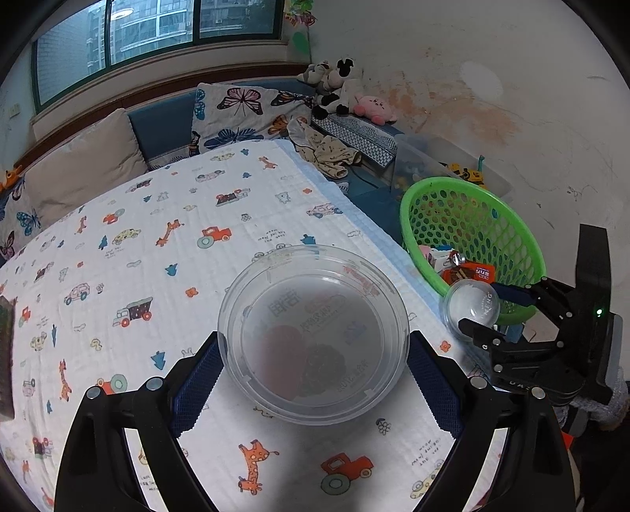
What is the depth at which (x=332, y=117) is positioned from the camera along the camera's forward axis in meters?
1.067

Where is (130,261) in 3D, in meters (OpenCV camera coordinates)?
(-0.234, -0.009, 0.245)

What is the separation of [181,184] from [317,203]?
23.9 centimetres

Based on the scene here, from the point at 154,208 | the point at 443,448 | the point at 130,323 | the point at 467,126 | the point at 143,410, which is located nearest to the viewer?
the point at 143,410

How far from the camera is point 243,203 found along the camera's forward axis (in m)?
0.327

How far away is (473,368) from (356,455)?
0.150 meters

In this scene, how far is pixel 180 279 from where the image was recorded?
238 mm

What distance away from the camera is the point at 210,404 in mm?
165

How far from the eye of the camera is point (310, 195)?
351mm

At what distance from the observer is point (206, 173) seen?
0.381 meters

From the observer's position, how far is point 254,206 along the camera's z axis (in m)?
0.324

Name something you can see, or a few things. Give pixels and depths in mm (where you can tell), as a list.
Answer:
- cup (471, 303): 212 mm
- wide clear round plastic container (315, 335)
- clear toy box (433, 158)
- printed blanket (157, 244): 266 mm

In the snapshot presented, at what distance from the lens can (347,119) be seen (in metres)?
1.025

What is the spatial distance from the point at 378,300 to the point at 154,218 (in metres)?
0.328

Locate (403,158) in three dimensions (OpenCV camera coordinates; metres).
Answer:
(0.320, -0.395, 0.773)

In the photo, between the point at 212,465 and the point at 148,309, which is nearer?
the point at 212,465

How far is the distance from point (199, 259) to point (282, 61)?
1.986 m

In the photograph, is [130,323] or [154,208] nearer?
[130,323]
